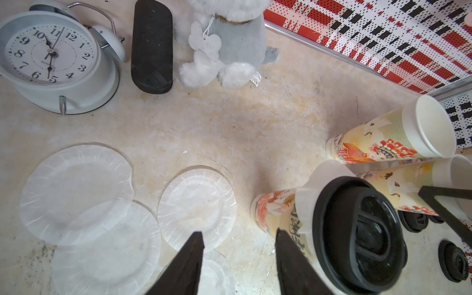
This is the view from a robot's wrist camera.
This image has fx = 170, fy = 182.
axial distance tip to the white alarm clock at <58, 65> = 16.8 cm.
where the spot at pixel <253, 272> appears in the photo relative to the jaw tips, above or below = Below.
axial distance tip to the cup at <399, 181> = 15.7 cm.
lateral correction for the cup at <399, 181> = Right.
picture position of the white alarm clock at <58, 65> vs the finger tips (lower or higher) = Higher.
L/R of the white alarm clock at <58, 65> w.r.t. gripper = Left.
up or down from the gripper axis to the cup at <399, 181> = Down.
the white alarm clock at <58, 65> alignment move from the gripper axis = 22.8 cm to the left, 7.9 cm up.
